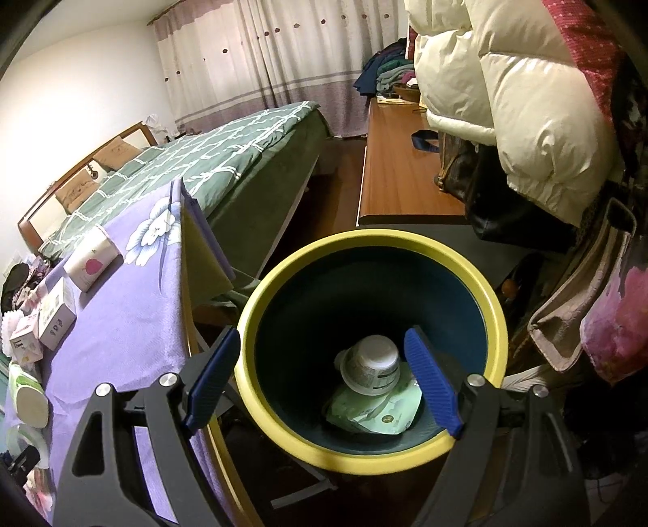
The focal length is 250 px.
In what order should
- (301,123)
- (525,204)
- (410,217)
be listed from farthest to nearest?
(301,123) → (410,217) → (525,204)

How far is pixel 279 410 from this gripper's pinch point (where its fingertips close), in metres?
0.11

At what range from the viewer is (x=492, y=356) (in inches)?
5.84

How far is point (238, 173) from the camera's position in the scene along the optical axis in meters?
0.86

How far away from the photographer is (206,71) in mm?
2095

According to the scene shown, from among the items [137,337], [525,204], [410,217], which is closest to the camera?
[137,337]

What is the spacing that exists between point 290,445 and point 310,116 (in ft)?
6.04

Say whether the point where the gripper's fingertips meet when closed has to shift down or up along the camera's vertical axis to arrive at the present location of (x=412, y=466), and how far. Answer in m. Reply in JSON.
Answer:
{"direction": "down", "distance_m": 0.087}

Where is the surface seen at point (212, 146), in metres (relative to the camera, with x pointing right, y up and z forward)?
(-0.675, 0.731, 1.308)

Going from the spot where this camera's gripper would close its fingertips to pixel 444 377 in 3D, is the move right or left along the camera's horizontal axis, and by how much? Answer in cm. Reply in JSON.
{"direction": "right", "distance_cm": 4.2}

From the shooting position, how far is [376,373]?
0.30 m

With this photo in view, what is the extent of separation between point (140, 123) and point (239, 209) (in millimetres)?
2666

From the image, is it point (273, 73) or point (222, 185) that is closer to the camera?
point (222, 185)

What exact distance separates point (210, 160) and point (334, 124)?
1.84 meters

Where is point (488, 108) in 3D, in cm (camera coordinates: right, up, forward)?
(15.9, 14.9, 16.1)

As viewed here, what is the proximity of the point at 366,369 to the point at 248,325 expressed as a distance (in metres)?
0.17

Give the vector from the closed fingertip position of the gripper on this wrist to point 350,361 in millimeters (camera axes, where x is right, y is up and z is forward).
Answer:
(40, -97, 195)

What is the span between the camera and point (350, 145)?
2.40 metres

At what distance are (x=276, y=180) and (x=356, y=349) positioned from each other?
3.085ft

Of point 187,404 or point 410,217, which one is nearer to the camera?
point 187,404

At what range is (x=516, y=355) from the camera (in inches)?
13.87

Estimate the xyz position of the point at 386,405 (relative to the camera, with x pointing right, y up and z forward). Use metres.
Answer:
(0.087, -0.187, 0.286)

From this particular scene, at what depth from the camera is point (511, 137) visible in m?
0.13

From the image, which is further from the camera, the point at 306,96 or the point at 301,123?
the point at 306,96

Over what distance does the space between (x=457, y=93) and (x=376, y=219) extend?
327 mm

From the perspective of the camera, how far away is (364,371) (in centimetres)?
30.1

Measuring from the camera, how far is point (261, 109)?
2.43m
